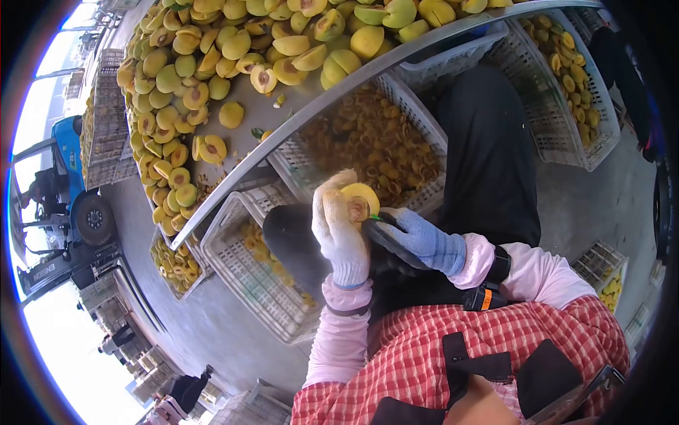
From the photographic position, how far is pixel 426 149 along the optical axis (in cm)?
61.6

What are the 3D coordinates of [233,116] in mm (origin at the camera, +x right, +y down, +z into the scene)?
(-213, -187, 366)

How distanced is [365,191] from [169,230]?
545 mm

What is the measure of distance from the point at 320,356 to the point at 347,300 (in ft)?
0.395

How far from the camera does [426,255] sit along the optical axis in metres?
0.236

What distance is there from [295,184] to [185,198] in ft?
0.913

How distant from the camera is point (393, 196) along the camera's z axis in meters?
0.657

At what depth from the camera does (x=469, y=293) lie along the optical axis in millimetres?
236

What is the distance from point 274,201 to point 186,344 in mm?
2366

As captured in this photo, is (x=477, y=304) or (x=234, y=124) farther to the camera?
(x=234, y=124)

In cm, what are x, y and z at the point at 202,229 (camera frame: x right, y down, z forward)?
(-58.6, 8.1, 79.2)

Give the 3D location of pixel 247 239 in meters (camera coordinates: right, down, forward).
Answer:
(-0.388, 0.121, 0.852)

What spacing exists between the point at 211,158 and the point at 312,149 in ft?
1.273

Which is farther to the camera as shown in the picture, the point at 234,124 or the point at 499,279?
the point at 234,124

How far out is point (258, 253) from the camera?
87.5 cm

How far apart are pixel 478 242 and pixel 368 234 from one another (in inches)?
5.97

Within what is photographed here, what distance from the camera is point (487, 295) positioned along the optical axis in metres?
0.221

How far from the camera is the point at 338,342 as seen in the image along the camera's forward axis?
0.930ft

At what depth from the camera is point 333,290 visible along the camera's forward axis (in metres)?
0.290

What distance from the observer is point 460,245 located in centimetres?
24.1
